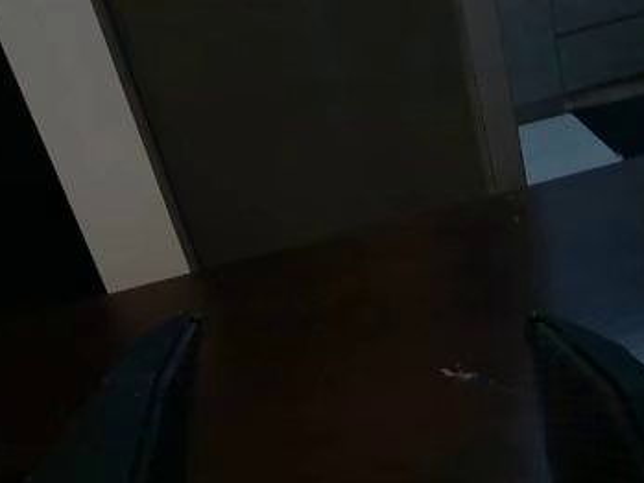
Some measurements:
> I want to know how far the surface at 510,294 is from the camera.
~49.4cm
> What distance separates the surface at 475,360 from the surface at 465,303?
~7.4cm
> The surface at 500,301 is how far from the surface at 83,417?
~43.1cm
